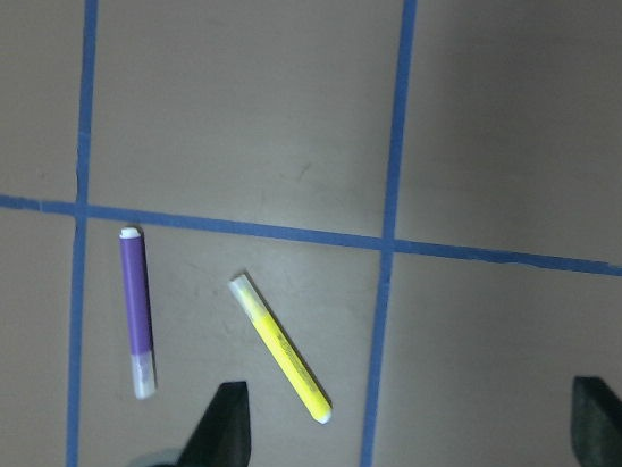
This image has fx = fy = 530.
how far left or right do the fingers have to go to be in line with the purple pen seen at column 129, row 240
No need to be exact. 20 centimetres left
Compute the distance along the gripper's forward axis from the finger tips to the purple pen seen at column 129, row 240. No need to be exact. 25 centimetres
